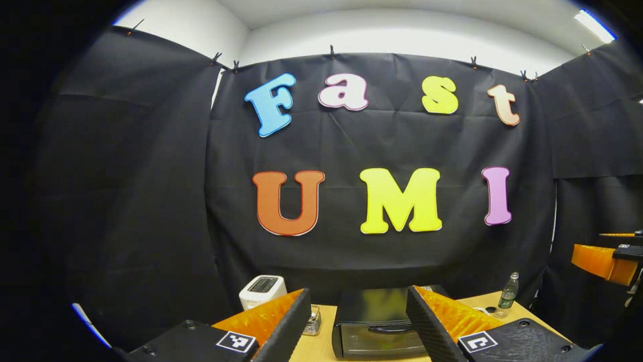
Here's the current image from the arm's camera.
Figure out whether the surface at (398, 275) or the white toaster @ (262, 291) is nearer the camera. The white toaster @ (262, 291)
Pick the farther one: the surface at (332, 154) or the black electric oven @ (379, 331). The surface at (332, 154)
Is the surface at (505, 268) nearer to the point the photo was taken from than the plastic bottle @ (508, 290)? No
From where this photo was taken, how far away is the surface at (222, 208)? 85.1 cm
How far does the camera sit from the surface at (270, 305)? 10.9 cm
